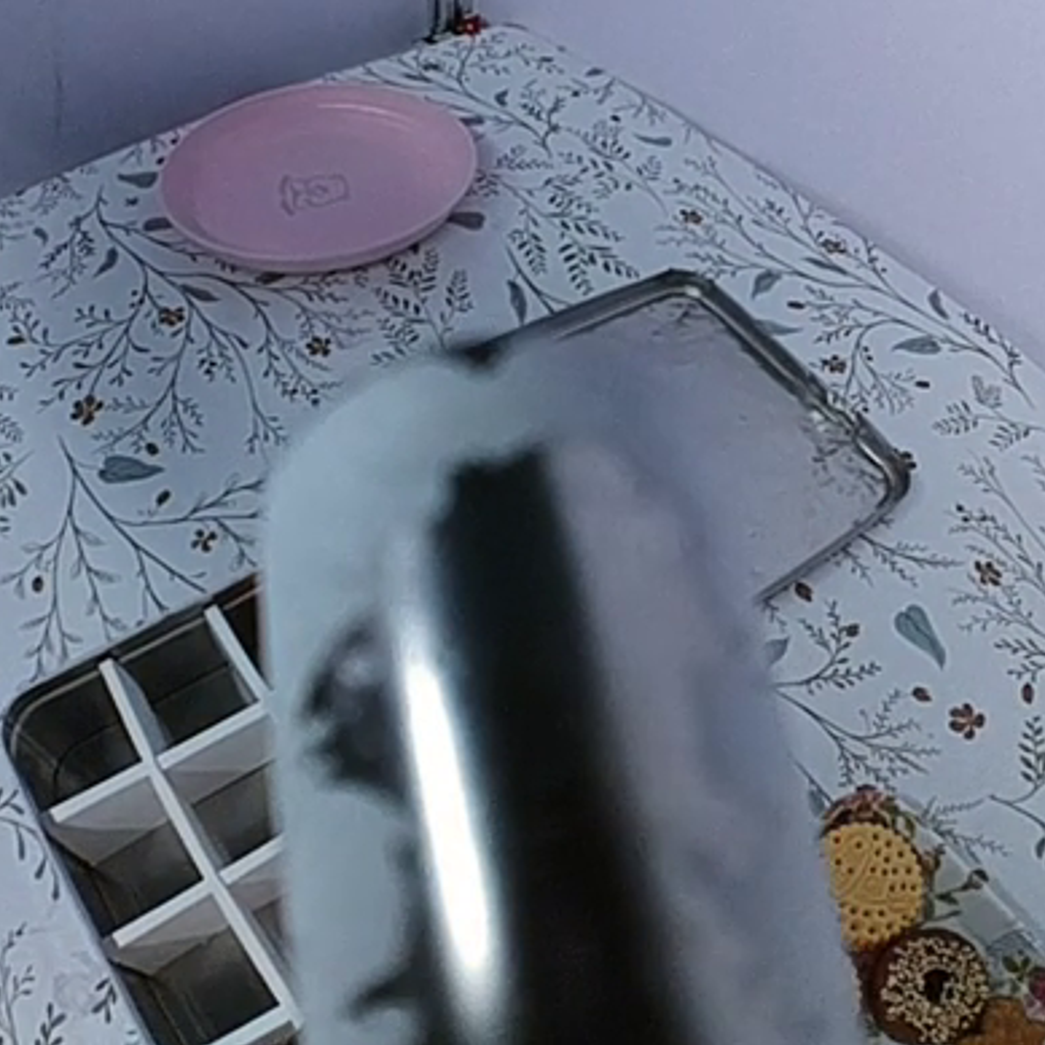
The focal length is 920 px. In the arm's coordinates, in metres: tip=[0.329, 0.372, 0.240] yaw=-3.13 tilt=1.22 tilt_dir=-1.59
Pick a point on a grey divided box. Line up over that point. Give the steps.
Grey divided box: pixel (143, 750)
Where the gripper would land: (505, 1032)
Offset right in the image: about -0.120 m
Offset up in the image: about 0.076 m
Image right, in the arm's axes = (cos(yaw), sin(yaw)) = (cos(-3.13), sin(-3.13)) = (-1.000, -0.012)
Image up, in the arm's axes = (-sin(yaw), cos(yaw)) = (0.012, -1.000)
Move = offset right * image right + offset up * image up = -0.120 * (-1.000, -0.012) + 0.076 * (0.012, -1.000) = (0.121, -0.075) m
New position = tip + move = (0.329, 0.372) + (0.121, -0.075) = (0.450, 0.297) m
Length of the move = sqrt(0.121^2 + (-0.075)^2) = 0.142 m
Already lined up (within 0.02 m)? 0.142 >= 0.02, so no
